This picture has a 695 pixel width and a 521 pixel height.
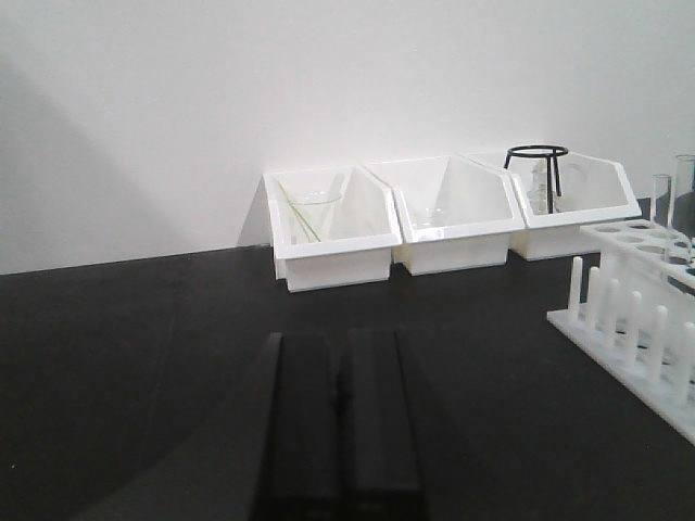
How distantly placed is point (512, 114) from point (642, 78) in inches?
9.18

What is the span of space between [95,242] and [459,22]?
0.646m

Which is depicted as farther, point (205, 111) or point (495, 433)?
point (205, 111)

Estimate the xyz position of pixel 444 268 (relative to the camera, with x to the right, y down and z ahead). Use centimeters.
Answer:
(14.2, 4.1, 69.4)

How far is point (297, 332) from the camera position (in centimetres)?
56.8

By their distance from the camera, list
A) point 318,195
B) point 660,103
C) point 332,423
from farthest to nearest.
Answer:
point 660,103, point 318,195, point 332,423

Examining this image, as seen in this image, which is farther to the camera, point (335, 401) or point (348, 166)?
point (348, 166)

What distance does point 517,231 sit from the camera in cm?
67.3

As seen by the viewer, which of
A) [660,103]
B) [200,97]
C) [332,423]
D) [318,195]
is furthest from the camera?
[660,103]

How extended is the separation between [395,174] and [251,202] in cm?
23.5

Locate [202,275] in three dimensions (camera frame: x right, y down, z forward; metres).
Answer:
(-0.184, 0.053, 0.745)

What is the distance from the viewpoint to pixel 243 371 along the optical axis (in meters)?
0.504

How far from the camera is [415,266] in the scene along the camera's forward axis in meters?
0.686

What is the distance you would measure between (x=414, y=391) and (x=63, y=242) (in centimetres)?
82.8

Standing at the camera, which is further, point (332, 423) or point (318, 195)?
point (318, 195)

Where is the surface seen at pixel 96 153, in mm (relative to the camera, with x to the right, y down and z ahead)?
(-346, -121, 779)

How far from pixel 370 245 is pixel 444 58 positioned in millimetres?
363

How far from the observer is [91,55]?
0.741m

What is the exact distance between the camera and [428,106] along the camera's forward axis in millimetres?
846

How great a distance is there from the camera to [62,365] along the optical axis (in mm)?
536

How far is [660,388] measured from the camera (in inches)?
16.57

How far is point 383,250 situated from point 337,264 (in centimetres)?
6.1

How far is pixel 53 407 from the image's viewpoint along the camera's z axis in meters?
0.468
